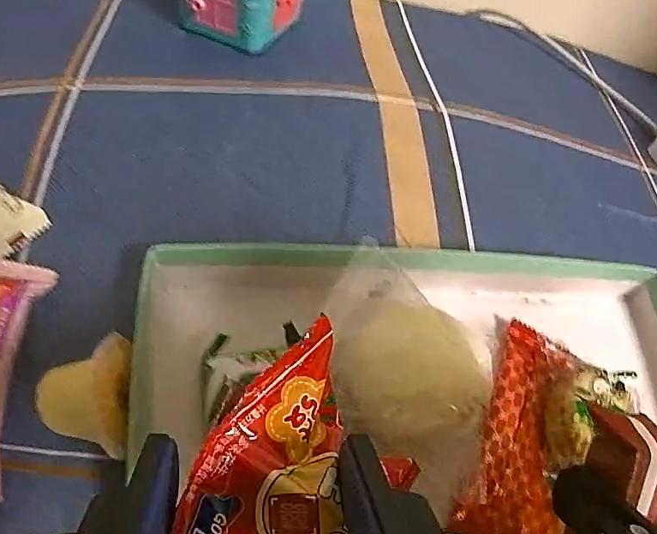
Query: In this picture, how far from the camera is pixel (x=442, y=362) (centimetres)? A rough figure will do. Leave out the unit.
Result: 19
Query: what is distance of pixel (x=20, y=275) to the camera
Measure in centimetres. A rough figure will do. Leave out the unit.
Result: 20
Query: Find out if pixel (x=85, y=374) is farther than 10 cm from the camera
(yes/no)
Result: yes
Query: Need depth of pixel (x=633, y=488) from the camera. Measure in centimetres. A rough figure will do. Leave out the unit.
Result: 14
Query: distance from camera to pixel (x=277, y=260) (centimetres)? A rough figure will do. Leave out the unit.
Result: 23
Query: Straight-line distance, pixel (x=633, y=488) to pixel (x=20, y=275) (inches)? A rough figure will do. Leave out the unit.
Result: 10
